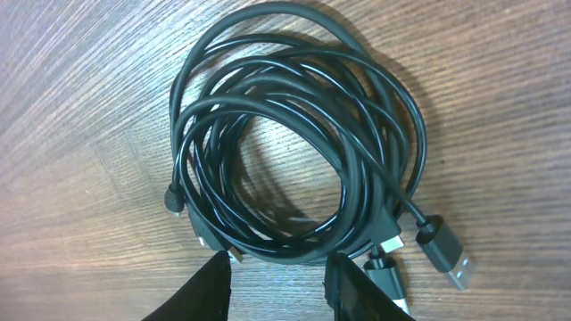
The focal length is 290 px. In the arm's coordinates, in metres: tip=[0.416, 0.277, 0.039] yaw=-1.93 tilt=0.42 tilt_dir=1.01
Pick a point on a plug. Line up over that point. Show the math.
Plug: pixel (441, 245)
Where the gripper would land: (323, 202)
Offset right in the image ≈ 0.049 m
Offset up in the image ≈ 0.000 m
Image right, in the arm's axes = (cos(yaw), sin(yaw)) = (cos(-1.93), sin(-1.93)) = (-0.352, -0.936)
Image up, in the arm's axes = (-sin(yaw), cos(yaw)) = (0.936, -0.352)
Move = offset right × image right + offset up × image up = 0.049 × (-0.352, -0.936) + 0.000 × (0.936, -0.352) = (-0.017, -0.046) m
Goal = tip + move = (0.416, 0.277) + (-0.017, -0.046) = (0.399, 0.231) m
Length of the move = √((-0.017)² + (-0.046)²) = 0.049 m
Lined up before the move (within 0.02 m)? 0.049 ≥ 0.02, so no
